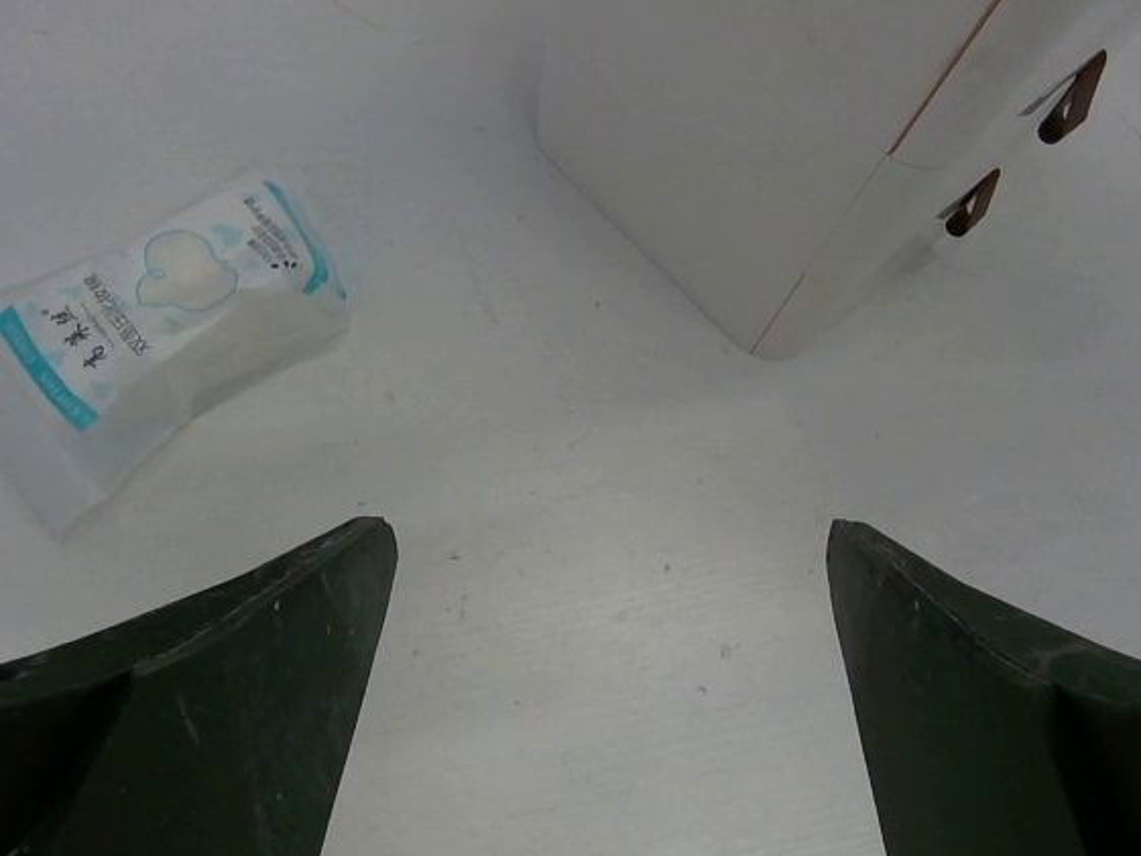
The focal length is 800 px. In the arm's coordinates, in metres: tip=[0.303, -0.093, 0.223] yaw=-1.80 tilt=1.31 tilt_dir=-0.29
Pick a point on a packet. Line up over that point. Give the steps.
Packet: pixel (125, 342)
Spot straight below the gripper: (525, 683)
Offset right in the image ≈ -0.167 m
Offset up in the image ≈ 0.117 m
Image right, in the arm's axes = (cos(yaw), sin(yaw)) = (cos(-1.80), sin(-1.80)) = (-0.227, -0.974)
Image up, in the arm's axes = (-sin(yaw), cos(yaw)) = (0.974, -0.227)
Move = offset right × image right + offset up × image up = -0.167 × (-0.227, -0.974) + 0.117 × (0.974, -0.227) = (0.152, 0.136) m
Goal = tip + move = (0.303, -0.093) + (0.152, 0.136) = (0.455, 0.043) m
Distance to move = √(0.152² + 0.136²) = 0.204 m
Lined up already (within 0.02 m)? 0.204 ≥ 0.02, so no
